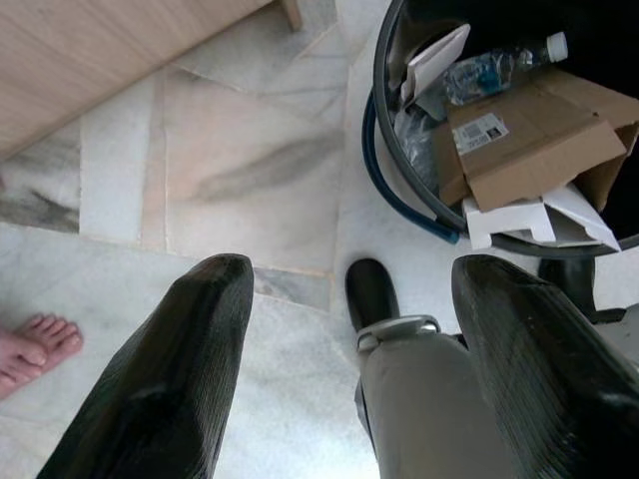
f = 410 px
Input: Checking: how far is pixel [431, 36] from my camera right now? In cm, please. Return JSON.
Output: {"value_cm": 43.3}
Input: Checking: how far is pixel [38, 391] from my camera right now? In cm, please. Return JSON.
Output: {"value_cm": 67.5}
Input: Checking: how far is pixel [394, 300] from my camera right now? In cm, please. Return JSON.
Output: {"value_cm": 61.3}
